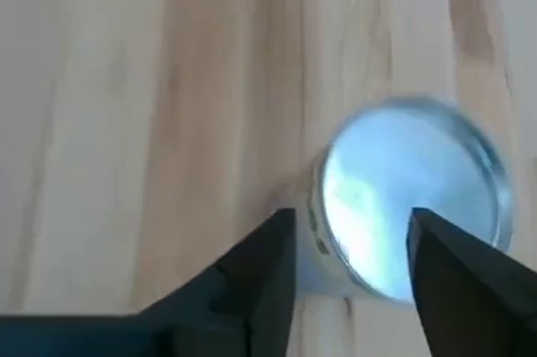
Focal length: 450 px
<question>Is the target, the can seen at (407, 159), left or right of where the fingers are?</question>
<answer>right</answer>
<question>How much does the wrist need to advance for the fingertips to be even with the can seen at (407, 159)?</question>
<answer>approx. 2.7 cm</answer>
